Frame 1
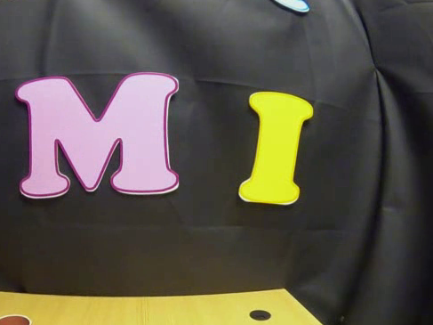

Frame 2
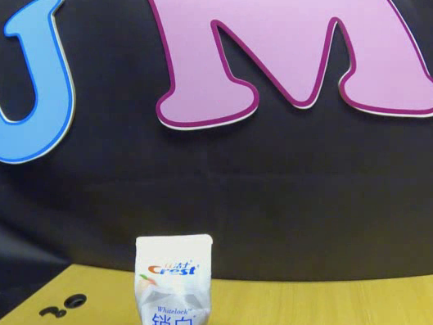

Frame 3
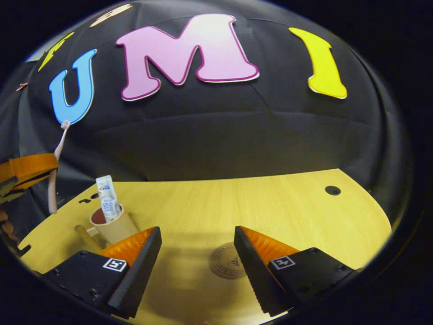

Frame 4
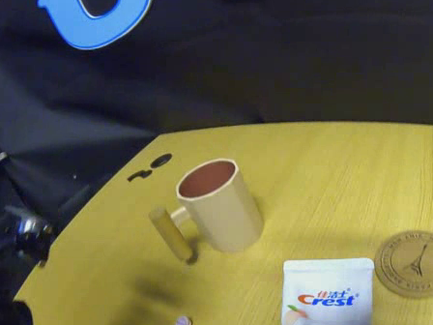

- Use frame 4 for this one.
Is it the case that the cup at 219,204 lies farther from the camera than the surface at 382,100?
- No
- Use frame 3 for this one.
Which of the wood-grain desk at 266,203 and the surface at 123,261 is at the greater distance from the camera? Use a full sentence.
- Of the wood-grain desk at 266,203 and the surface at 123,261, the one farther from the camera is the wood-grain desk at 266,203.
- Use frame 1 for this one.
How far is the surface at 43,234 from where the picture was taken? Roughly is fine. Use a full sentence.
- Relative to the camera, the surface at 43,234 sits at a depth of 22 in.
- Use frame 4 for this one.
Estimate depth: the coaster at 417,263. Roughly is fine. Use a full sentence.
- The distance from the camera to the coaster at 417,263 is 10 in.
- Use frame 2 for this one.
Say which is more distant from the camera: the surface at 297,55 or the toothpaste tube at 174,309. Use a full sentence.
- Comparing how far the surface at 297,55 and the toothpaste tube at 174,309 are from the camera, the farther is the surface at 297,55.
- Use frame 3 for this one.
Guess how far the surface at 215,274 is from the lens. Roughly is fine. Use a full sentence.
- Seen from the camera, the surface at 215,274 lies at a depth of 6 in.
